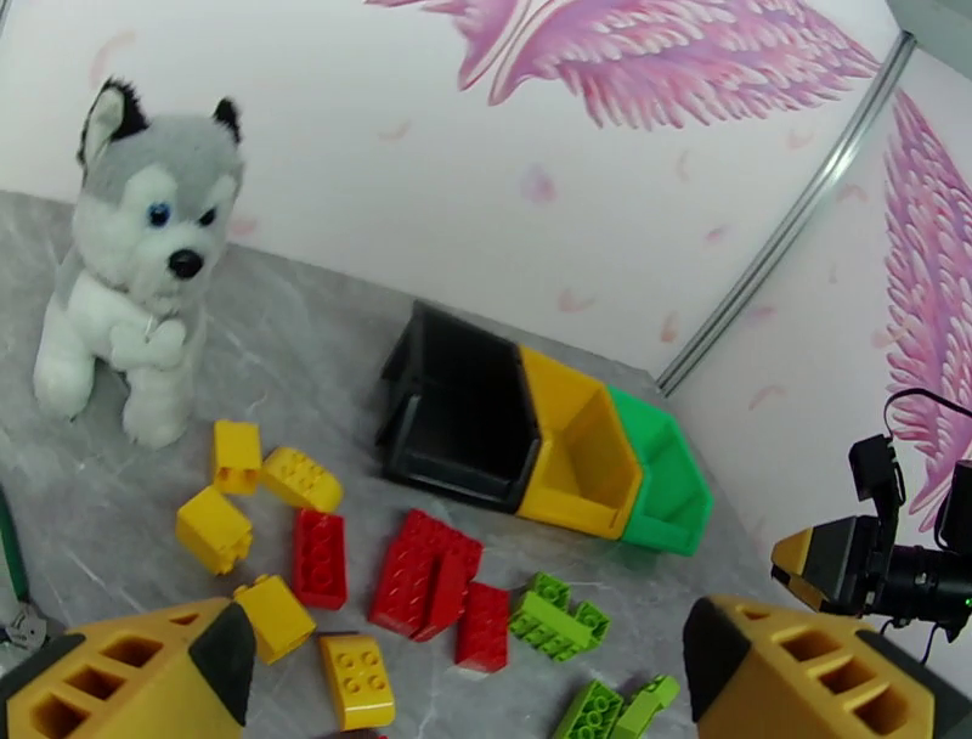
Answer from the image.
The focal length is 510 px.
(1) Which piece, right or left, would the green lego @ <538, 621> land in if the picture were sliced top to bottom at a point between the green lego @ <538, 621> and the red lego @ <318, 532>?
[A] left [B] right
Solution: [B]
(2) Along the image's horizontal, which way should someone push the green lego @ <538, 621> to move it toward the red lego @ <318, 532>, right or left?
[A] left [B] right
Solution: [A]
